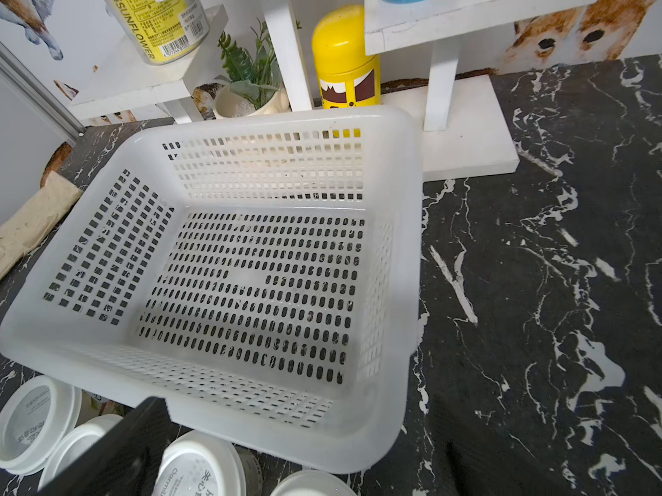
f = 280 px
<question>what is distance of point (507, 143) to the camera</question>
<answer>approx. 13.1 inches</answer>
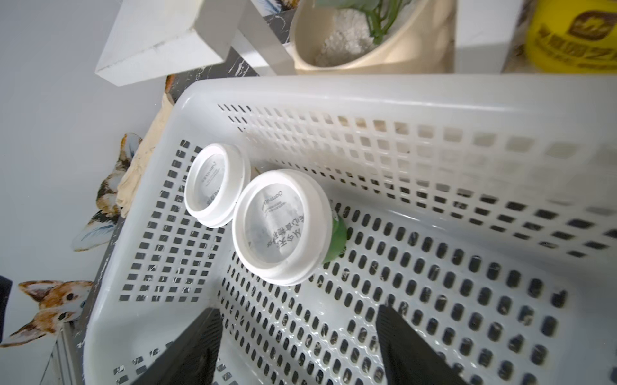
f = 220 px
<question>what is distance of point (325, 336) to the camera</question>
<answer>approx. 7.2 inches</answer>
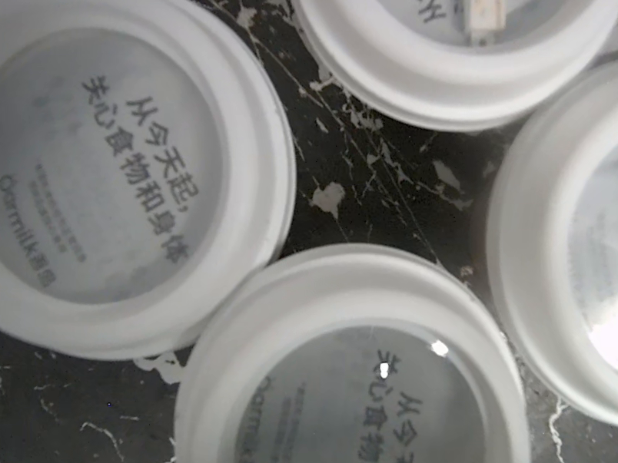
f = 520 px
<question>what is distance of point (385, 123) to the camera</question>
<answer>approx. 6.6 inches</answer>
